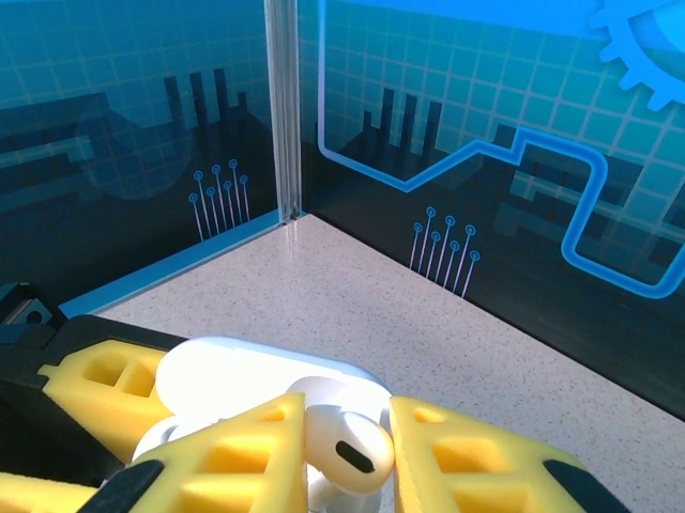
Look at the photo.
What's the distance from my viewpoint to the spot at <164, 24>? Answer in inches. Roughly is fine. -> Somewhere near 24 in.
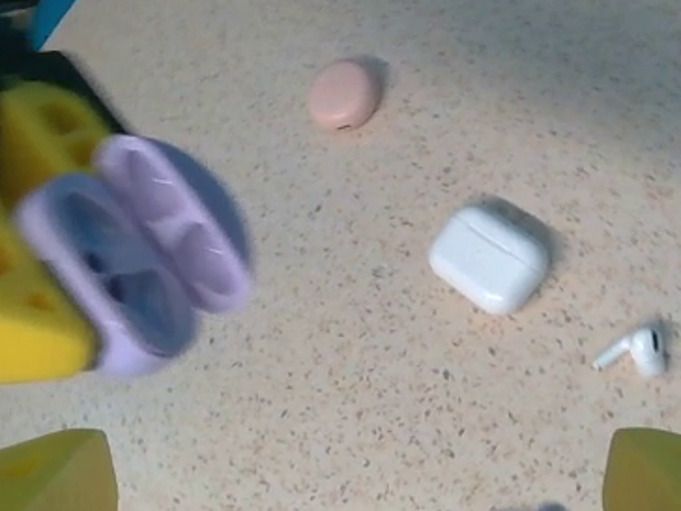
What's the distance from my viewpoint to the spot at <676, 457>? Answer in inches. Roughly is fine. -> Somewhere near 3 in.
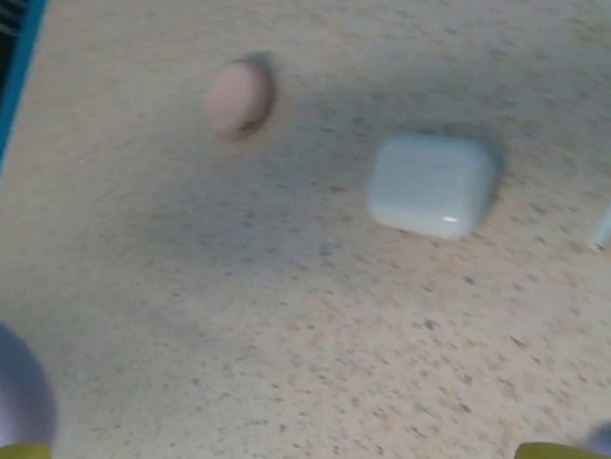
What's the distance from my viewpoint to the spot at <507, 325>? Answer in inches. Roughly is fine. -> Somewhere near 10 in.
